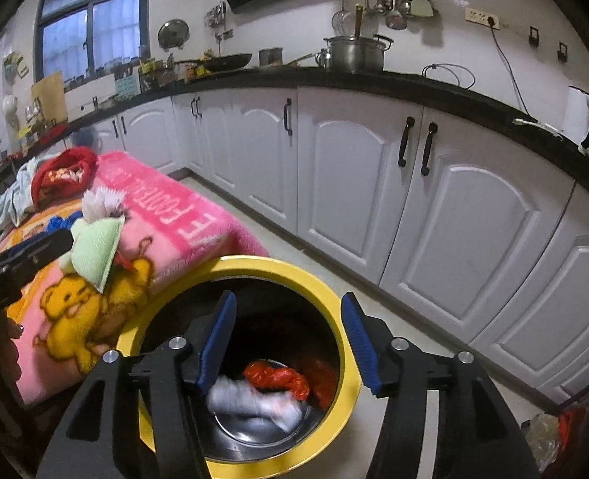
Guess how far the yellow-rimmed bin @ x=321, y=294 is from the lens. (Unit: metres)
approximately 0.270 m
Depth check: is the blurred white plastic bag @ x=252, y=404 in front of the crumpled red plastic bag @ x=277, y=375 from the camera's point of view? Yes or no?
yes
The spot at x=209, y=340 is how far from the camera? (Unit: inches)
approximately 3.0 in
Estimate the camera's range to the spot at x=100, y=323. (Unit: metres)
approximately 0.184 m
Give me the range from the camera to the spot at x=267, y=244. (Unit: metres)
approximately 1.087 m
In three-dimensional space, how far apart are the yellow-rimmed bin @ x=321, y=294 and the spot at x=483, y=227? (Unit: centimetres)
approximately 44.1 cm
